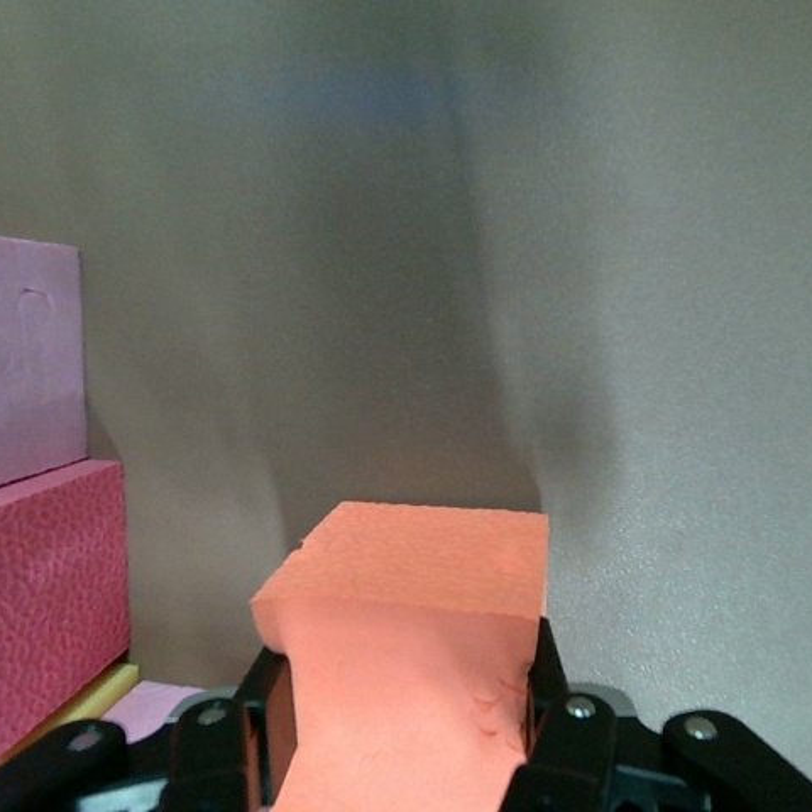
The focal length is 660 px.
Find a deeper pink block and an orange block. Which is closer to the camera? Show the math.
Deeper pink block: at (14, 611), depth ≈ 15.6 cm
Orange block: at (411, 650), depth ≈ 12.8 cm
Compare the depths: 12.8 < 15.6
Answer: orange block
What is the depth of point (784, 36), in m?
0.17
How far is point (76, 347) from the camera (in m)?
0.19
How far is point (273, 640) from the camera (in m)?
0.13
